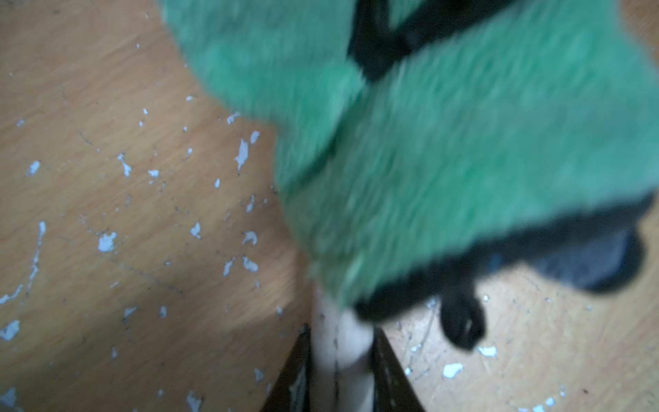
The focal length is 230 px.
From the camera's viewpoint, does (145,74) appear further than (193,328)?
Yes

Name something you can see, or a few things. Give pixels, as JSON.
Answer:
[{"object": "sickle", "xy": [334, 321]}]

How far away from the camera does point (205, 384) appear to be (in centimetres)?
9.9

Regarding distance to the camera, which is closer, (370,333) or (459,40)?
(459,40)

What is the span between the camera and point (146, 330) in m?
0.10

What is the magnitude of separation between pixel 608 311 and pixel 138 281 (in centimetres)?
22.1

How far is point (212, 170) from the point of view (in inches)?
4.53

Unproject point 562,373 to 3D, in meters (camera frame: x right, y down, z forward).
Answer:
(0.102, 0.070, 0.105)

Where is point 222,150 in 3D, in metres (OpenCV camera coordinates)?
(-0.058, -0.028, 0.117)

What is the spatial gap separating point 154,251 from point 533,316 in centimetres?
18.0

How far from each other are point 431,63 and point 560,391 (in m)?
0.14

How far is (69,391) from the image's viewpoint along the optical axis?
9.7 centimetres

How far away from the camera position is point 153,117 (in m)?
0.12

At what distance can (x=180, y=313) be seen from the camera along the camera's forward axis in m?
0.10

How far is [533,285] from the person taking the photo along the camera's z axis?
0.11 m

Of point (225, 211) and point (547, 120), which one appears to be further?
point (225, 211)

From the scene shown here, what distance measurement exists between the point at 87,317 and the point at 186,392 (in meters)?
0.06

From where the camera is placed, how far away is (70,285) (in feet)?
0.34
